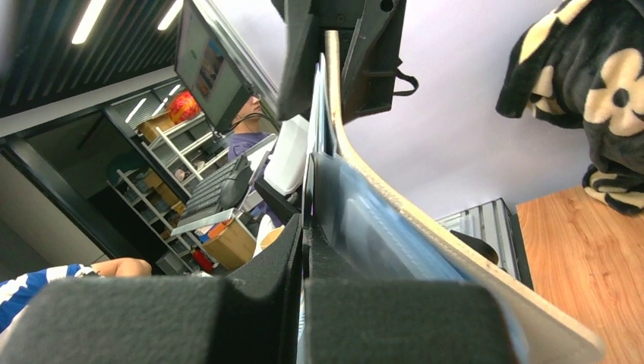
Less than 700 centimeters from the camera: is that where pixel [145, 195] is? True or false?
True
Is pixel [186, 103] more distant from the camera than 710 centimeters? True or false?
False
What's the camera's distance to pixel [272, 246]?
Estimated at 10 centimeters.
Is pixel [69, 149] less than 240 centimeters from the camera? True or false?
False
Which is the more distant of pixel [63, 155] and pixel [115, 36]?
I'd go with pixel [63, 155].
